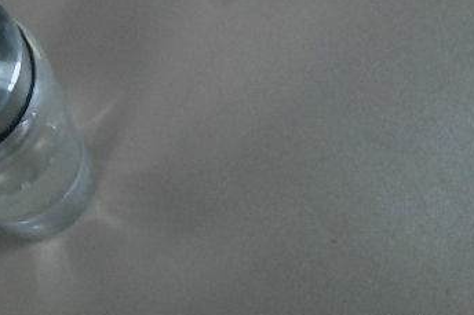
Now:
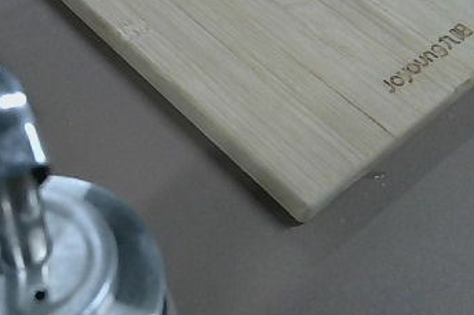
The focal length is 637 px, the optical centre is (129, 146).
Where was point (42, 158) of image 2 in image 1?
moved
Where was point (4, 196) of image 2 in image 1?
moved
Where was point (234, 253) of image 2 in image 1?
[157, 1]
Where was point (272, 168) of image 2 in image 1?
out of view
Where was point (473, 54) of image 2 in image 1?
out of view
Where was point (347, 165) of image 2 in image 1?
out of view
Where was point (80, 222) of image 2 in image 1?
moved
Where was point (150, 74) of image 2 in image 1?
out of view
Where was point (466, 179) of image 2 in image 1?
out of view
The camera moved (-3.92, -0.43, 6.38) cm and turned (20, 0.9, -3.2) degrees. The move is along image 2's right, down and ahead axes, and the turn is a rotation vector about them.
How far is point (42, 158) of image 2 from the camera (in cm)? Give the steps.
In image 1: it moved, so can't triangulate
Depth by eye ≈ 11.9 cm
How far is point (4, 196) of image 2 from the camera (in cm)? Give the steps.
In image 1: it moved, so can't triangulate
Depth by eye ≈ 11.8 cm
